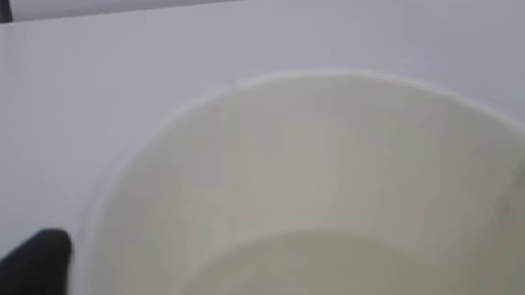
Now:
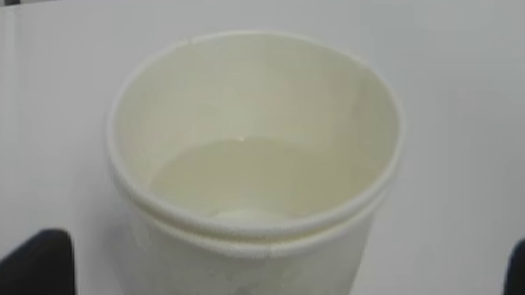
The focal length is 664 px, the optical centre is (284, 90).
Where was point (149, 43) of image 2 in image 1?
[167, 74]
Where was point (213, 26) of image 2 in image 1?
[247, 53]
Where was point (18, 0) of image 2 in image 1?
[9, 18]
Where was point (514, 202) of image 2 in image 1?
out of view
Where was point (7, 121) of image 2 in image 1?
out of view
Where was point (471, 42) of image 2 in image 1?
out of view
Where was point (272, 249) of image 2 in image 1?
out of view
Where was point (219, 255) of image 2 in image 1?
out of view
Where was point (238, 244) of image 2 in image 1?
out of view
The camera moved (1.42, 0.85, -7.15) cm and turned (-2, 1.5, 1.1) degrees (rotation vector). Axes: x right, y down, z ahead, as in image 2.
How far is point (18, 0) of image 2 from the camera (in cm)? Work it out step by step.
In image 1: (9, 18)
Lens distortion: small
Corrected for the turn = (9, 18) rotated by (2, -1.5, -1.1) degrees = (-14, -1)
Parallax in x = -14 - 18 = -32 px
Pixels from centre = -14 - 284 = -298 px
Depth = (focal length * move right - pixels from centre * move ahead) / parallax = (664 * 1.42 - (-298) * (-7.15)) / (-32) = (942.88 - 2130.7) / (-32) = -1187.82 / (-32) = 37.1 cm
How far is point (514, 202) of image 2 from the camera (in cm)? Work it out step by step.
In image 1: out of view, so can't triangulate
Depth ≈ 25.6 cm
